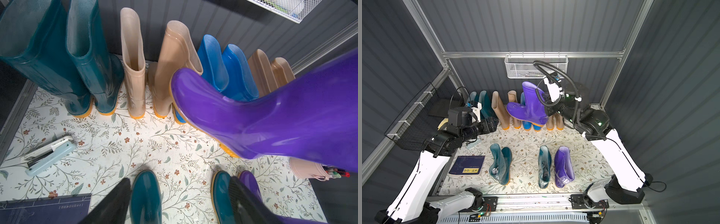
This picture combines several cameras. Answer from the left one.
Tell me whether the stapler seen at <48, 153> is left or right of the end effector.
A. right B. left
B
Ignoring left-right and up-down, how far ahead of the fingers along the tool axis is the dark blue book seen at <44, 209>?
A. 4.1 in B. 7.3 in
A
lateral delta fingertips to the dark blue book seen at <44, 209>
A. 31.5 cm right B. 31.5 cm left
B
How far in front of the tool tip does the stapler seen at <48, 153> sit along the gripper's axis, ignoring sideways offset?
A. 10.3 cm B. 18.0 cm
B
